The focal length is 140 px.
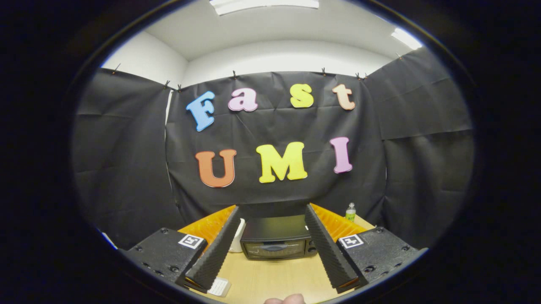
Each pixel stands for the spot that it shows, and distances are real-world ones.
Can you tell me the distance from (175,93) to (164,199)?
108.6 centimetres

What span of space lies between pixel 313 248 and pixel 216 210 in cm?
74.9

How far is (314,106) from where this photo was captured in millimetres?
1031

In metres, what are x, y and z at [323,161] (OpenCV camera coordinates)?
(0.373, 0.062, 0.979)

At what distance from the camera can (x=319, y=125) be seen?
101.8 cm

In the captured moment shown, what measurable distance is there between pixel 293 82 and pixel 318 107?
13.44 inches

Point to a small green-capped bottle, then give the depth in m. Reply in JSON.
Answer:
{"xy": [350, 212], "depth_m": 0.636}

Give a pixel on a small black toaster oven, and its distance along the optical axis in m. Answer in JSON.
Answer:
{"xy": [277, 237], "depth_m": 0.473}

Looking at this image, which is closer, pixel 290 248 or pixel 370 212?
pixel 290 248

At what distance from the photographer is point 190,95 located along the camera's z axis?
945 millimetres

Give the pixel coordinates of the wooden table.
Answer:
[270,276]

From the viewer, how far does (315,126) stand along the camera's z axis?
3.343ft

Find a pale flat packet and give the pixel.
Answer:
[219,287]

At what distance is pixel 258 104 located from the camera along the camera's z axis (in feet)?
3.26

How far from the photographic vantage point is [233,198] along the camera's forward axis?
0.91 m

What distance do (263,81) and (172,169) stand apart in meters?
1.12

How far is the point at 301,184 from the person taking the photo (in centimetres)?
96.1

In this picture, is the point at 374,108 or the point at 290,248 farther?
the point at 374,108

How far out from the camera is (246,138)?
975mm

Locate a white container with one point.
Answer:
[238, 236]

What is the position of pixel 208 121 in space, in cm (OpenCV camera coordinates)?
(-51.6, -29.3, 95.0)
